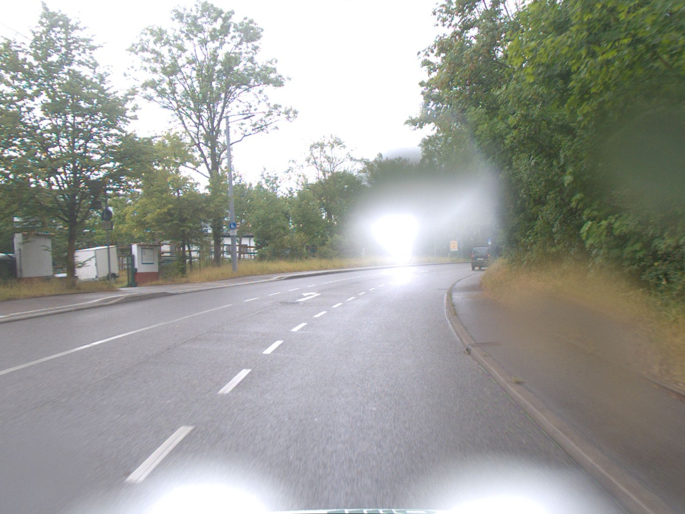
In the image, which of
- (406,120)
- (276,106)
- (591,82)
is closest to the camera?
(591,82)

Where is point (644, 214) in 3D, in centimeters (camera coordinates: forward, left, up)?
(1222, -535, 71)

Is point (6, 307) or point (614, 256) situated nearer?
point (614, 256)

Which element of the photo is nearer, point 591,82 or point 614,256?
point 591,82

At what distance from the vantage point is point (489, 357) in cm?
964

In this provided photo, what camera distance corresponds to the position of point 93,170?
25156mm

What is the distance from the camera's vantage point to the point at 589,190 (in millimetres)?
12877

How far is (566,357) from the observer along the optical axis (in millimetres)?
9019

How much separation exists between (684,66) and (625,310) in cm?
339

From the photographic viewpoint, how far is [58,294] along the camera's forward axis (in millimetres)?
22043

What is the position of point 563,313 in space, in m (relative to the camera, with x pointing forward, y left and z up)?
(11.93, -3.82, -0.93)

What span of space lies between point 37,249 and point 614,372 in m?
24.1

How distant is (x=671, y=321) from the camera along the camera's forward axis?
923cm

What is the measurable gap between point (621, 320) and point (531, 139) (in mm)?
5373

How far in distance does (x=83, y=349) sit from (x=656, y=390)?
26.0 feet

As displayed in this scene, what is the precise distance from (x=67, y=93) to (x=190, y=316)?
9.99m

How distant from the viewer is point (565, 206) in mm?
15894

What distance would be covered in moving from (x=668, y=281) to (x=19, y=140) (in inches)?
760

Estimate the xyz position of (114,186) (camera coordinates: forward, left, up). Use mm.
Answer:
(23475, 7714, 2293)

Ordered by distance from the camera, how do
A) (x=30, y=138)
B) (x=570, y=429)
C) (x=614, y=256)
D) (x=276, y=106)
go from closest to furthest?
1. (x=570, y=429)
2. (x=614, y=256)
3. (x=30, y=138)
4. (x=276, y=106)

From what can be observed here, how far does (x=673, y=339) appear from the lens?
800cm

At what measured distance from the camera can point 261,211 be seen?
57.5 meters

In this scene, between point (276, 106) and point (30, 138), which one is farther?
point (276, 106)
